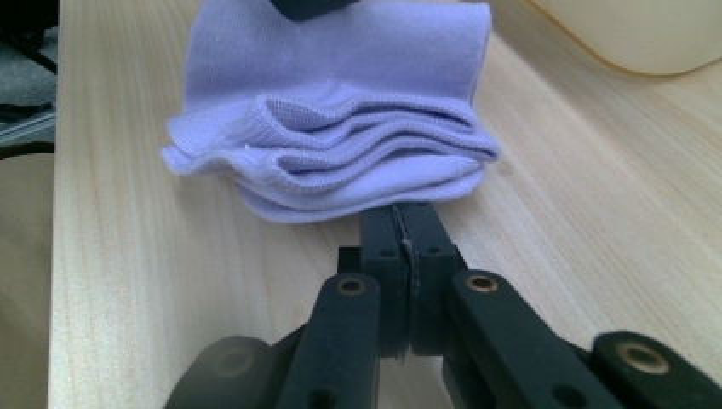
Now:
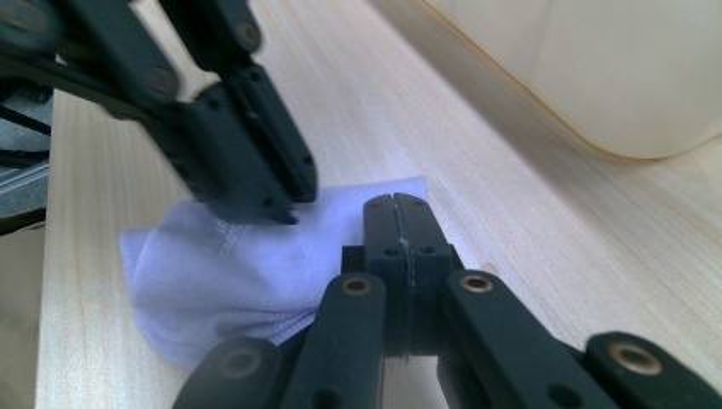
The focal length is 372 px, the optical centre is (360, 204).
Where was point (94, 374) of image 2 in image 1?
[111, 250]
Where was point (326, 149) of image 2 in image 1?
hidden
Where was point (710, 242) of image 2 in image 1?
[716, 149]
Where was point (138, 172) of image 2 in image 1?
[152, 77]
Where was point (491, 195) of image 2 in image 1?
[506, 103]
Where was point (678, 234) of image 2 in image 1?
[686, 141]
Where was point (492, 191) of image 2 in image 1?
[508, 101]
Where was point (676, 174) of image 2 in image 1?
[687, 91]
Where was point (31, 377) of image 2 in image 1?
[35, 291]
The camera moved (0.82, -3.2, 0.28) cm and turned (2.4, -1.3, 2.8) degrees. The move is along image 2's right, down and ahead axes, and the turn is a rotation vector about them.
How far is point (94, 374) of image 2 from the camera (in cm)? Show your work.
Same point in image 1: (111, 250)
Lens distortion: small
With the camera's turn undone = (111, 250) rotated by (-2.4, 1.3, -2.8) degrees = (124, 277)
Disparity in y = 277 - 374 = -97 px
Pixels from centre = 277 - 204 = 73 px
Depth = (focal length * move down - pixels from centre * move ahead) / disparity = (372 * (-3.2) - 73 * 0.28) / (-97) = (-1190.4 - 20.44) / (-97) = -1210.84 / (-97) = 12.5 cm
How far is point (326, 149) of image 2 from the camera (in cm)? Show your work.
Same point in image 1: hidden, so can't triangulate
Estimated depth ≈ 16.2 cm
